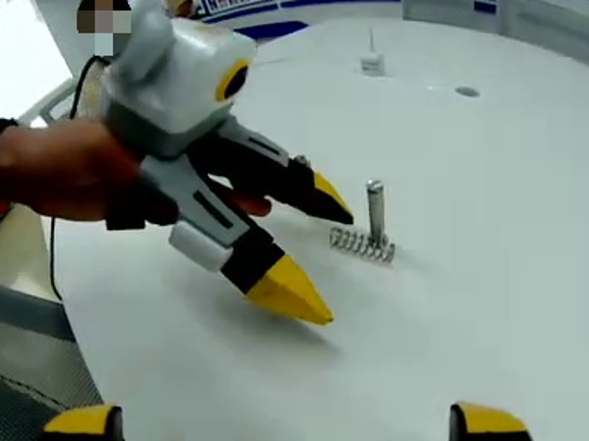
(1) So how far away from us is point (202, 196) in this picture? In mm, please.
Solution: Point (202, 196) sits about 159 mm away.
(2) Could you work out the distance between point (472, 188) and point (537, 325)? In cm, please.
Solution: The distance is about 14.5 cm.
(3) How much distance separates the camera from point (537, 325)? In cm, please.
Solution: The camera is 16.2 cm from point (537, 325).
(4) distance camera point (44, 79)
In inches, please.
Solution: Looks like 113.7 in.
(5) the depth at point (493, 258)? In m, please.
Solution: Depth: 0.210 m.
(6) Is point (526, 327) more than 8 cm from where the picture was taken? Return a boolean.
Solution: true
